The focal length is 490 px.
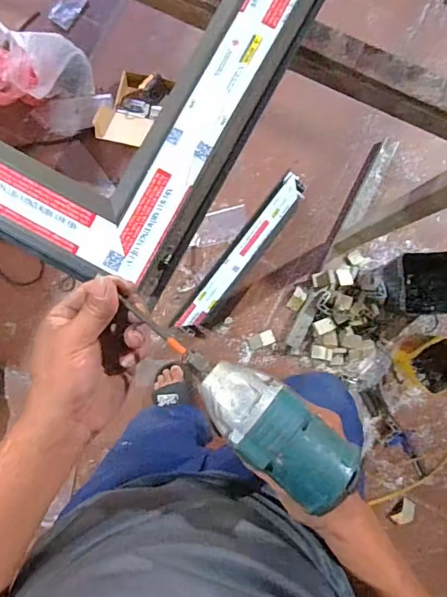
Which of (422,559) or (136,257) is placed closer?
(136,257)

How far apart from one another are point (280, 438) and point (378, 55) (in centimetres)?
44.9

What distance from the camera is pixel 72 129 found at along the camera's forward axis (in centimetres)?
138.5

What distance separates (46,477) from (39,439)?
33 mm

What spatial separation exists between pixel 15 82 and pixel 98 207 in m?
0.989

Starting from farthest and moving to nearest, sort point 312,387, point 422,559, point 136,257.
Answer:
1. point 422,559
2. point 312,387
3. point 136,257

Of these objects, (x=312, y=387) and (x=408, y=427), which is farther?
(x=408, y=427)

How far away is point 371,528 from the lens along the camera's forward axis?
0.403 m

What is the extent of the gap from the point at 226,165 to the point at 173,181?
70 millimetres

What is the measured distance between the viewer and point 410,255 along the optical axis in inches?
50.84

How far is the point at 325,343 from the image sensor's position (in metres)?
1.338

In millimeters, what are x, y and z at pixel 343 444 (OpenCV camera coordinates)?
(84, 101, 343)

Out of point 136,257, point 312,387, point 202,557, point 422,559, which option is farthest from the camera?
point 422,559

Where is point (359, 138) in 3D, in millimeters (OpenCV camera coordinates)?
(381, -450, 1362)

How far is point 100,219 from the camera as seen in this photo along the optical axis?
49.1 centimetres

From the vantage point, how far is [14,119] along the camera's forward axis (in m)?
1.368

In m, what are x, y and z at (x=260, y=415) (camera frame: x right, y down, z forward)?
(0.025, 0.081, 0.340)

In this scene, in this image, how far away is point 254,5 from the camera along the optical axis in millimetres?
498

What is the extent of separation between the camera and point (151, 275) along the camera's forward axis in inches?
20.63

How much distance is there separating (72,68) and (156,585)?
137.8 centimetres

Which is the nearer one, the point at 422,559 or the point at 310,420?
the point at 310,420

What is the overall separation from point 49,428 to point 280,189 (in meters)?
1.111

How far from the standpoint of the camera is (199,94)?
0.496 m
